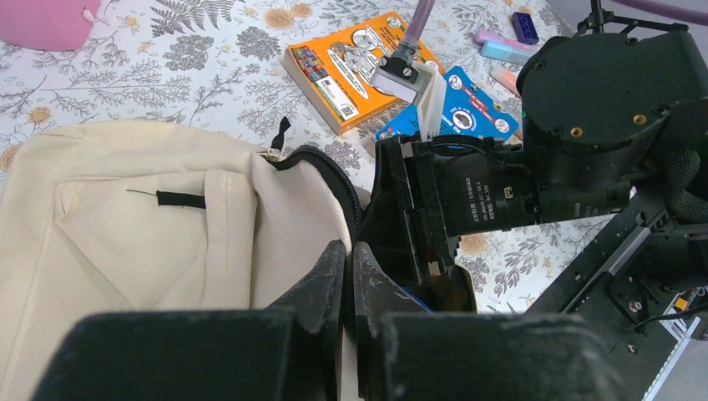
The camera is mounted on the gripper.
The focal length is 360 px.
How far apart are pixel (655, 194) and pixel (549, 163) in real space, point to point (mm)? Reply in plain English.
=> About 78 millimeters.
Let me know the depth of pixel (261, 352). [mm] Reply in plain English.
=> It's about 33 millimeters away.
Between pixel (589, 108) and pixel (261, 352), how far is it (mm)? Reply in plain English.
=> Straight line: 163 millimeters.
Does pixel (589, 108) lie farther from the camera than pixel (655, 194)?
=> No
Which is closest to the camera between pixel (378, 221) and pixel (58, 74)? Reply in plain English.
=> Pixel (378, 221) is closest.
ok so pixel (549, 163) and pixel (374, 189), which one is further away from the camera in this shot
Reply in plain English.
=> Pixel (374, 189) is the more distant one.
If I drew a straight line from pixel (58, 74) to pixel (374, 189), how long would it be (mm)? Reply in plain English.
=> 422 millimeters
